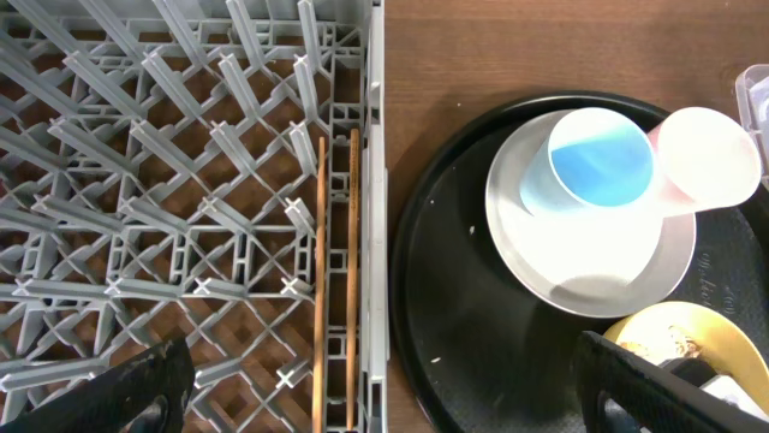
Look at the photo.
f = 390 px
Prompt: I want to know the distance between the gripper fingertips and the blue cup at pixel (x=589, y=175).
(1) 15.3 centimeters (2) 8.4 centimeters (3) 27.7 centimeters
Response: 3

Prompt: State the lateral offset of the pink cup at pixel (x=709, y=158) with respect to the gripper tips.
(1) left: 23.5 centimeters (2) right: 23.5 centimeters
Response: 2

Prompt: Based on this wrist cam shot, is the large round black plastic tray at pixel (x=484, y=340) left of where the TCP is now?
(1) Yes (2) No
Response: 2

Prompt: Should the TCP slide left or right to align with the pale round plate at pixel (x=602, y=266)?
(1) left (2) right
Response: 2

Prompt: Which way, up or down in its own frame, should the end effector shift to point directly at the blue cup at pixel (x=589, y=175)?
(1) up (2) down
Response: 2

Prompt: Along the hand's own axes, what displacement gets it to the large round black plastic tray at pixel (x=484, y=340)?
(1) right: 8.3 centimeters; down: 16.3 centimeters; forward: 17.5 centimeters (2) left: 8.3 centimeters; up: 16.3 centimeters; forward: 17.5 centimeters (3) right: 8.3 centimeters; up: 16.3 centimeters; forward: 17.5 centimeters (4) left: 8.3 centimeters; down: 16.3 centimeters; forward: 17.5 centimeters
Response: 1

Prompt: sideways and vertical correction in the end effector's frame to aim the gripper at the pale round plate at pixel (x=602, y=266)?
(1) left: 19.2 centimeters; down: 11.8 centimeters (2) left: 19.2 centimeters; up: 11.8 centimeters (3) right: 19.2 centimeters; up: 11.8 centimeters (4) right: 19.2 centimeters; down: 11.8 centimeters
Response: 4

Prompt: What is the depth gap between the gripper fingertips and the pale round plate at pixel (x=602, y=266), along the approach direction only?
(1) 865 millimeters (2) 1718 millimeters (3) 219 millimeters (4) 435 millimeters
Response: 3

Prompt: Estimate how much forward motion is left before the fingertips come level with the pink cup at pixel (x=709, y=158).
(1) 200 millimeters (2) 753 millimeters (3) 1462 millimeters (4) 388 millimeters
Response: 1

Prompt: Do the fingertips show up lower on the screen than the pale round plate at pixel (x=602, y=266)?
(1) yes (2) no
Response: 1

